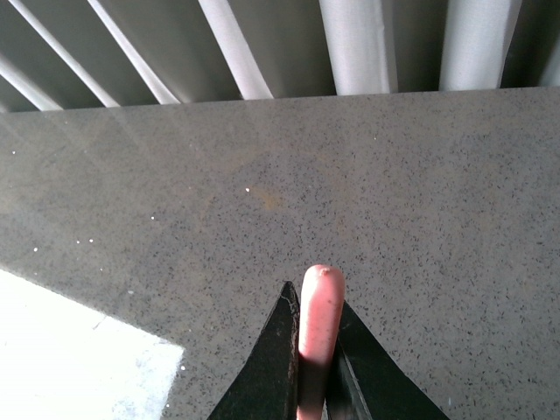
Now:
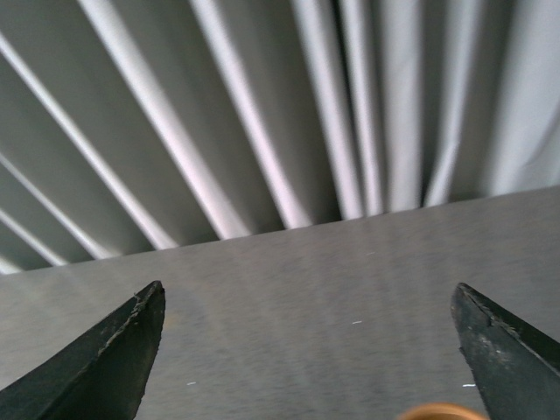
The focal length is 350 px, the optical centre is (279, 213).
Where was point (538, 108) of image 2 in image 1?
out of view
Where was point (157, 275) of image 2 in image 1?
[246, 133]
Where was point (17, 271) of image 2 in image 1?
[57, 108]
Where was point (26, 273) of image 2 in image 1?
[69, 112]
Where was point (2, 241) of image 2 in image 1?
[33, 62]
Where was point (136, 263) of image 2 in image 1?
[215, 115]
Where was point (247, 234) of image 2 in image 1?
[386, 89]
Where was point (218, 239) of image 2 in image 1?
[332, 93]
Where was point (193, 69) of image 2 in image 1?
out of view
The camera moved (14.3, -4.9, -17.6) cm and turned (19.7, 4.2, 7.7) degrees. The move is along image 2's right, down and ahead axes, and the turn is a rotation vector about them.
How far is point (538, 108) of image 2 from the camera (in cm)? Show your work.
Same point in image 1: out of view, so can't triangulate
Depth by eye ≈ 42.2 cm
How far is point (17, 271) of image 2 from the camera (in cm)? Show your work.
Same point in image 1: (57, 108)
Lens distortion: small
Corrected for the turn = (57, 108) rotated by (-19.7, -4.2, -7.7) degrees = (22, 262)
Shift in y = 262 − 271 = -9 px, too small to triangulate
Depth by eye ≈ 78.2 cm
